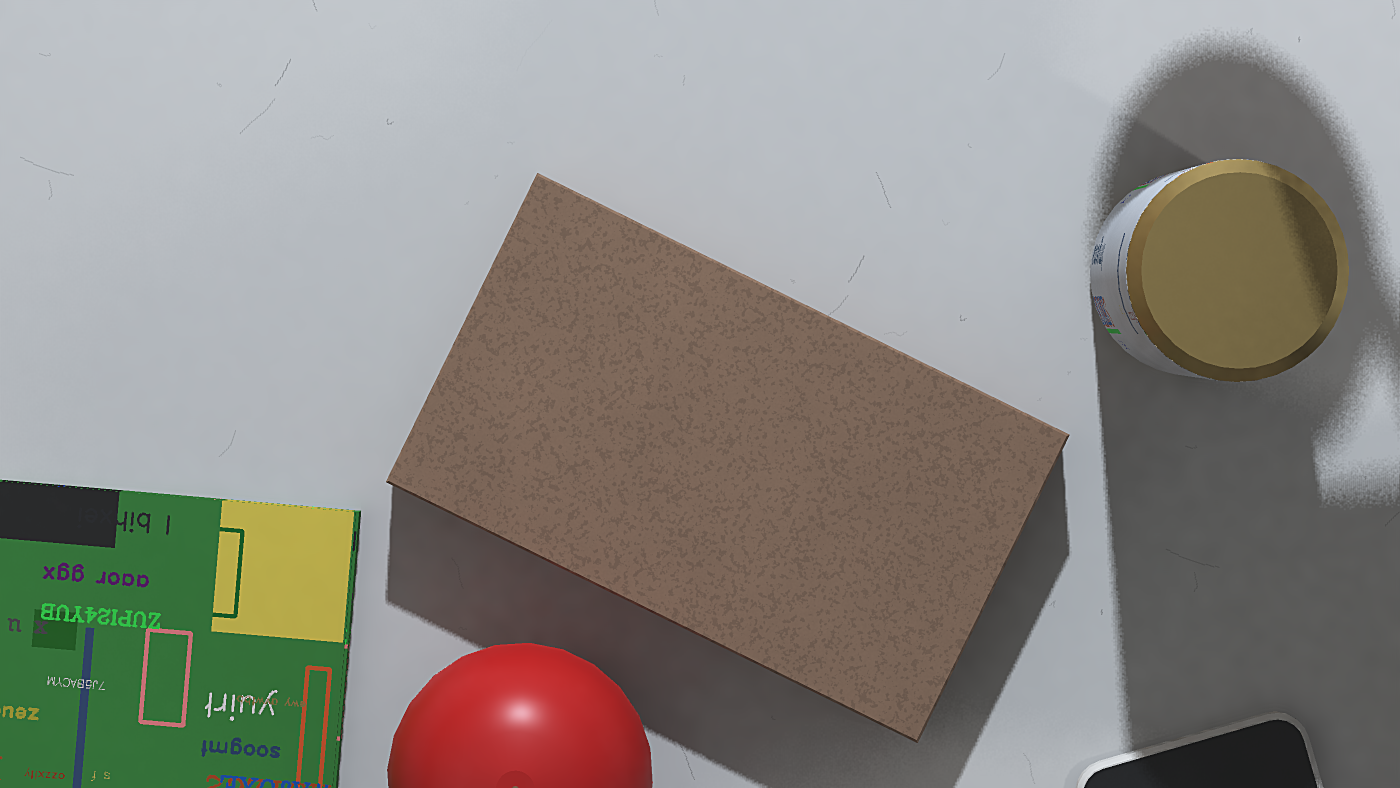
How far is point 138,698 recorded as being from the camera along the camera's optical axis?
53.29 inches

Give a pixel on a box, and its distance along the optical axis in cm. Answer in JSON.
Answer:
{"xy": [727, 458], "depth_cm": 132.9}

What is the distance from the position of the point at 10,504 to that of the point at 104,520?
0.101 ft

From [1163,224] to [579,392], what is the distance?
203 mm

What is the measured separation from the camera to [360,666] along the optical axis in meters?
1.36

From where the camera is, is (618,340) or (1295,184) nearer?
(1295,184)

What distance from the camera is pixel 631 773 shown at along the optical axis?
1304 mm

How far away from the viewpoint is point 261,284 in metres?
1.36

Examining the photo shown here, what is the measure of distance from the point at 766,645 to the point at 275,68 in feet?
0.81

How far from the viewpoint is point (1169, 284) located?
1.24 m

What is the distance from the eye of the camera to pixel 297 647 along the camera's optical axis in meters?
1.35

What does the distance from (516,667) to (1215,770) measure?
23.2 cm

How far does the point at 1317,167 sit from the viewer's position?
4.463 feet

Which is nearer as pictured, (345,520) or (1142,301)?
(1142,301)

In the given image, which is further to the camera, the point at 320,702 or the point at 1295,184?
the point at 320,702

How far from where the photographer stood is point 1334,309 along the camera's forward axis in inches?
48.86

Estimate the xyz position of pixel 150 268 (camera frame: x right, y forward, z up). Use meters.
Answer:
(-0.178, 1.360, 0.041)

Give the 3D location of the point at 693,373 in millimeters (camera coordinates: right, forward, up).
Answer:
(-2, 1328, 6)
